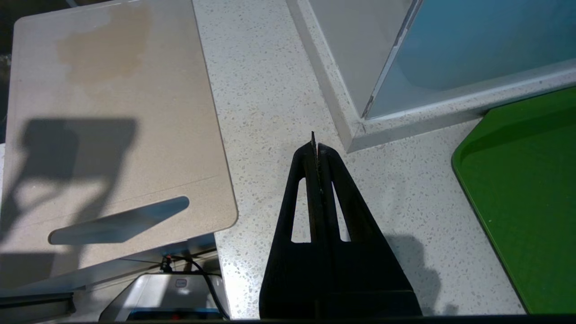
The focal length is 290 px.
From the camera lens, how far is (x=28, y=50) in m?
0.358

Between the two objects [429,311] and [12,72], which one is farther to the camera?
[12,72]

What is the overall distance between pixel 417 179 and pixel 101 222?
13.59 inches

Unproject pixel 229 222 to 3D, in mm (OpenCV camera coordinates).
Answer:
(-63, 61, 300)

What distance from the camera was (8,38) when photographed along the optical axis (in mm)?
376

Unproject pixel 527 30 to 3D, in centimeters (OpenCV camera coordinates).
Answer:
(20.4, -11.4, 24.5)

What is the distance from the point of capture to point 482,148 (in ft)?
1.092

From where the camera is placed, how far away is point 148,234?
296 millimetres

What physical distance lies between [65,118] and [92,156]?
5.9cm

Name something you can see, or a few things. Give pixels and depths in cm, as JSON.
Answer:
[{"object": "green tray", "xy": [526, 188], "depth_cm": 31.6}]

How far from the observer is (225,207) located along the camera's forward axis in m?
0.305

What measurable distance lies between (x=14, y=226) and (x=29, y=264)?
4.6 cm

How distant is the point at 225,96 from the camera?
347 millimetres

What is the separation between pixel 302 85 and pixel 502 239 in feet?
0.907

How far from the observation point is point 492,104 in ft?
1.063

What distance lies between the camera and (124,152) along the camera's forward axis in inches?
12.74

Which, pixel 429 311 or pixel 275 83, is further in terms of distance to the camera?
pixel 275 83
